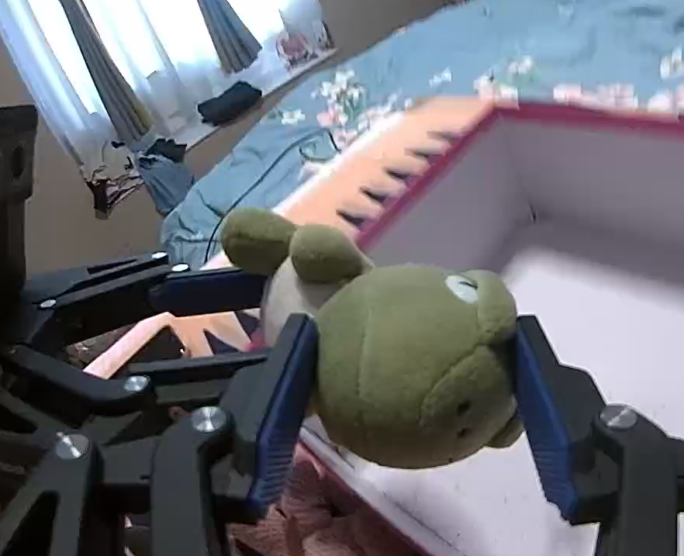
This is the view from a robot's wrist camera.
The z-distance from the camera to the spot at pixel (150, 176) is 197.4 centimeters.
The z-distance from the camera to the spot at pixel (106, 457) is 7.4 centimeters.
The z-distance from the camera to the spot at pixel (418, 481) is 25.5 centimeters.
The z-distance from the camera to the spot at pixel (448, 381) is 9.7 centimeters.
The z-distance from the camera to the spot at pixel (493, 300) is 10.4 centimeters.
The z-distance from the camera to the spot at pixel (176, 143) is 216.1 centimeters.
